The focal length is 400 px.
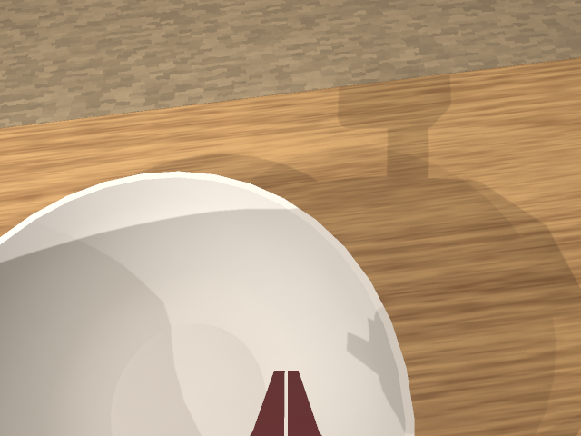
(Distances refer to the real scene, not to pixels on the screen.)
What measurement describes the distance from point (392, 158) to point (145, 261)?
153 mm

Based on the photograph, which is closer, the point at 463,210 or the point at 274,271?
the point at 274,271

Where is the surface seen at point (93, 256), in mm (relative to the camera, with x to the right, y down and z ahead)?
(-94, 18, 190)

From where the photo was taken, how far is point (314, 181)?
0.791 ft

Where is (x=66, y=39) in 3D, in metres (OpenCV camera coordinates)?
(-0.741, -0.591, 1.328)

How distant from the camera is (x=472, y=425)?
7.34 inches

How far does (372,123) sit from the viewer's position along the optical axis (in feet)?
0.840

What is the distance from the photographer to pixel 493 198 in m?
0.232

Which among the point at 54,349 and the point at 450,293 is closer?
the point at 54,349

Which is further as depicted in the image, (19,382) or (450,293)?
(450,293)

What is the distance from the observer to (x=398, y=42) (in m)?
1.261

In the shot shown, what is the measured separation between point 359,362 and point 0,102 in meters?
1.472

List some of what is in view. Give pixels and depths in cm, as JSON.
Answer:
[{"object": "bowl", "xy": [188, 316], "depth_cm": 20.7}]

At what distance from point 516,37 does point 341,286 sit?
1.410m

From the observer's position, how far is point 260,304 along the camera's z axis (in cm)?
20.1

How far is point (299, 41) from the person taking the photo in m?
1.281

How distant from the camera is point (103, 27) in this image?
4.405 ft

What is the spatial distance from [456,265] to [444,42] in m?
1.248
